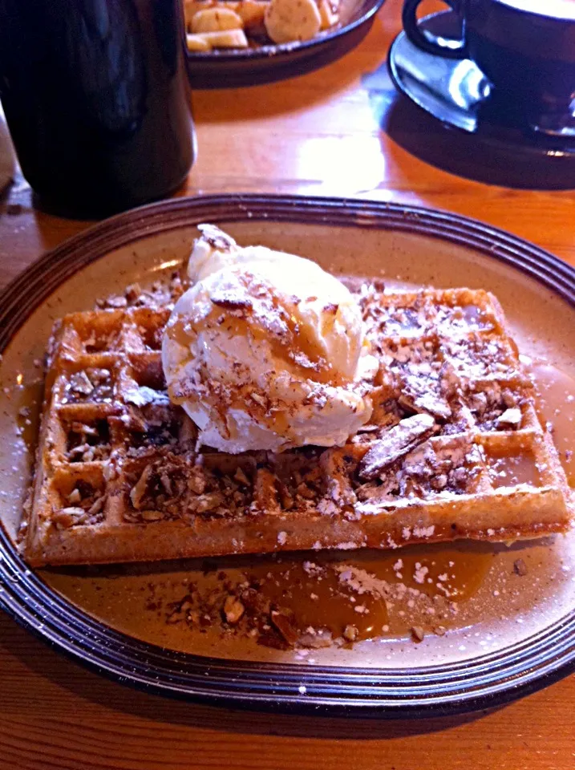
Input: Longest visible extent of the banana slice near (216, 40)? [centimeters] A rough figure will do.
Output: 3
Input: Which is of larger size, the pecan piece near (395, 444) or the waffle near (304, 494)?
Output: waffle
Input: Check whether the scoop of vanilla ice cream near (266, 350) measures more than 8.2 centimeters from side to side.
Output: no
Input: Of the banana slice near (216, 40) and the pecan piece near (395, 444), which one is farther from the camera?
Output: banana slice
